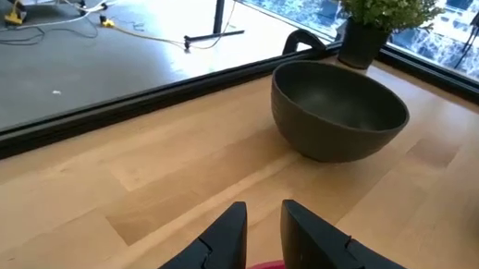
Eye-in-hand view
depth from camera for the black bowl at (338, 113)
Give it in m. approx. 0.394m
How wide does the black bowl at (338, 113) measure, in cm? approx. 12.7cm
